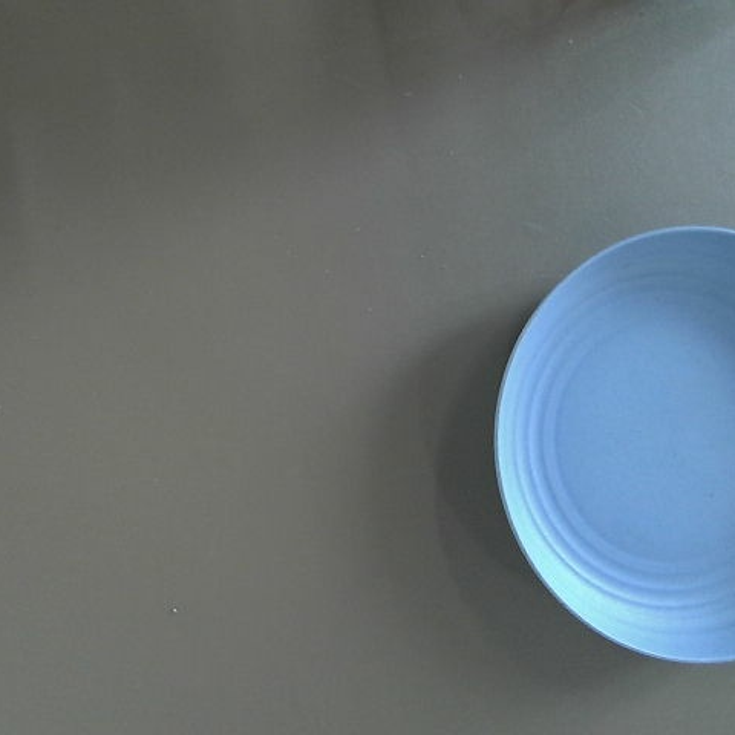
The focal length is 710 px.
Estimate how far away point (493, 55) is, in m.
0.40
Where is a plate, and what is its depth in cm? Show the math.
Pixel: (623, 440)
Edges: (623, 242), (623, 645)
Apparent span = 645 − 242 = 403 px
Actual span ≈ 20.5 cm
Distance = focal length × actual span / apparent span = 710 × 20.5 / 403 = 36.1 cm
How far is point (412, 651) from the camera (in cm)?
37.6
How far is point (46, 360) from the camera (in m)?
0.37
